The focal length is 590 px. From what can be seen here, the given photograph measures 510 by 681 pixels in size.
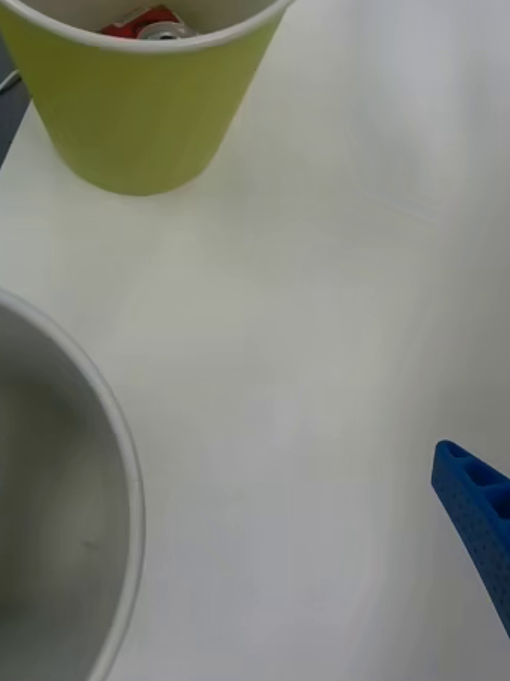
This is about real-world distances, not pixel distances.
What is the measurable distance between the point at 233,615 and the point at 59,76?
38.6cm

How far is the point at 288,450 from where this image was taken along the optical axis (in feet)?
1.594

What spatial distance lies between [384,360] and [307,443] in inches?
3.91

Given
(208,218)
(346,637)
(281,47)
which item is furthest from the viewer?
(281,47)

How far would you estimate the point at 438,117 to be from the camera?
586mm

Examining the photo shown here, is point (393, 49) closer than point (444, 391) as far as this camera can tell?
No

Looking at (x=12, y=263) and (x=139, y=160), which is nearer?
(x=139, y=160)

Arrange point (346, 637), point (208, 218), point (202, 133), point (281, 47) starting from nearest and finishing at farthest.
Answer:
point (202, 133)
point (346, 637)
point (208, 218)
point (281, 47)

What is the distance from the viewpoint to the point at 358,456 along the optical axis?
19.56 inches

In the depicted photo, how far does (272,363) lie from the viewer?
498 mm

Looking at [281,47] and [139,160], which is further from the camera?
[281,47]

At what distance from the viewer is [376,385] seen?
1.683 feet

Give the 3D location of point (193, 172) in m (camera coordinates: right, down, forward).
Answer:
(-0.053, -0.144, 0.499)

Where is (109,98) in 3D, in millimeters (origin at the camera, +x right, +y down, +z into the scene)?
(-83, -137, 323)

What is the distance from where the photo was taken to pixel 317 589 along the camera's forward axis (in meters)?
0.469

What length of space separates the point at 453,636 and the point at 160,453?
0.266 m

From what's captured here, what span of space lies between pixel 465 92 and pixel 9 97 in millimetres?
1100

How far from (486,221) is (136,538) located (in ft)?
1.538

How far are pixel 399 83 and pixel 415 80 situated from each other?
0.019 meters

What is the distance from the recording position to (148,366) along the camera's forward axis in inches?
18.73

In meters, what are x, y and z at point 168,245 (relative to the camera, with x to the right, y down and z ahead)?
(-0.074, -0.082, 0.500)

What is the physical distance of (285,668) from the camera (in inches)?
17.84

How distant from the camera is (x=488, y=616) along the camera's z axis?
493 millimetres
